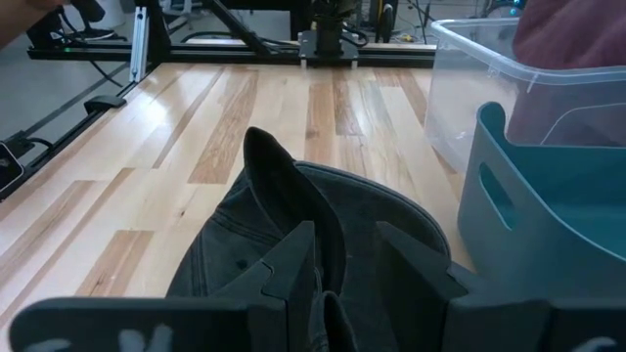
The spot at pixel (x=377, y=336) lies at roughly 22.4 centimeters from the camera.
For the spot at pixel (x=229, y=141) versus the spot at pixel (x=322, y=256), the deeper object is the spot at pixel (x=229, y=141).
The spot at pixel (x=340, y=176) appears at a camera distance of 23.3 centimeters.
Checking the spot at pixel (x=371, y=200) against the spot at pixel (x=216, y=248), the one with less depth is the spot at pixel (x=371, y=200).
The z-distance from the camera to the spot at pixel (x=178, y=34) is 77.5 centimeters.
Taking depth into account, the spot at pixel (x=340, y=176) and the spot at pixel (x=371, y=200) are 2.8 centimeters apart.
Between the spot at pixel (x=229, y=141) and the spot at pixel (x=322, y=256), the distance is 26.4 centimeters.
